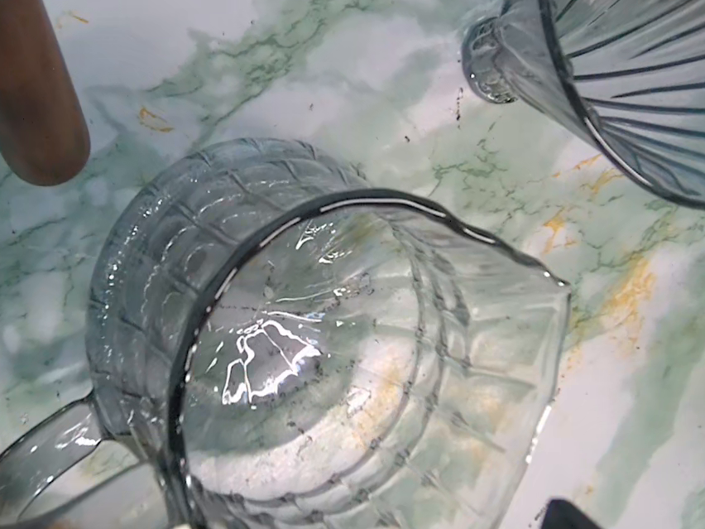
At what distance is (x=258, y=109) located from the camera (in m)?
0.190

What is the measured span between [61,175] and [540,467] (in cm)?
21.7

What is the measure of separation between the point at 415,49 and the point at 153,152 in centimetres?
10.6

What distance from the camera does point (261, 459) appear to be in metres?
0.204

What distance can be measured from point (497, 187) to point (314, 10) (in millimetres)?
98

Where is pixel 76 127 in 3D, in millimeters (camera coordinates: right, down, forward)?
(-67, -31, 124)

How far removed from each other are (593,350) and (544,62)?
15.3cm

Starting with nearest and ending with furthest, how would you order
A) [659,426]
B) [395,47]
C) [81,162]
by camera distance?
[81,162] → [395,47] → [659,426]

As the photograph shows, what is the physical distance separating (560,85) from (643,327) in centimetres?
16.6

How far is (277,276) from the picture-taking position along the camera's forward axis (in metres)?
0.199

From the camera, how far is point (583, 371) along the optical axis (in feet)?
0.852

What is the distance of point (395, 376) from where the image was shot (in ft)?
0.731

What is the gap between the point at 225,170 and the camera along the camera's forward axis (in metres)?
0.186

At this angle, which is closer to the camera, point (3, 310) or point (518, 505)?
point (3, 310)

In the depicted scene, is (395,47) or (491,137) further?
(491,137)

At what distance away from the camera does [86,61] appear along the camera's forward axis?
165mm

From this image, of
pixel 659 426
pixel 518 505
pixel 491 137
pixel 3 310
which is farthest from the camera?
pixel 659 426

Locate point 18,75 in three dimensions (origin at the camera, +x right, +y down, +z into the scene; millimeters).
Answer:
(-66, -35, 98)

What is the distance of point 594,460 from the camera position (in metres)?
0.266

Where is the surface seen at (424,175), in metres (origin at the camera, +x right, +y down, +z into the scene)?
(0.026, -0.033, 0.220)

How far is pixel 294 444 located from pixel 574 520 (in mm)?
126

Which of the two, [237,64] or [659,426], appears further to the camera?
[659,426]

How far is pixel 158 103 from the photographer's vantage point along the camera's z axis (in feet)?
0.577
